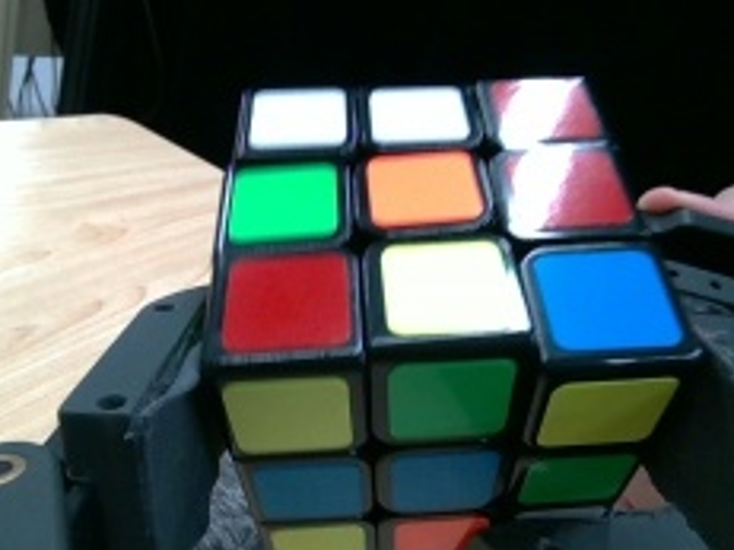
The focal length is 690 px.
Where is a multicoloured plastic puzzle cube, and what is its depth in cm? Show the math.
Location: (449, 344)
Endpoints: (209, 332), (682, 312)
Span in pixels = sqrt((682 - 209)^2 + (332 - 312)^2) = 473 px
Physical span ≈ 5.6 cm
Depth = focal length * physical span / span in pixels = 690 * 5.6 / 473 = 8.2 cm
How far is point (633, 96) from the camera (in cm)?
107.0
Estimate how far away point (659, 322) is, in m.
0.080
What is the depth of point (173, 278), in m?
0.440
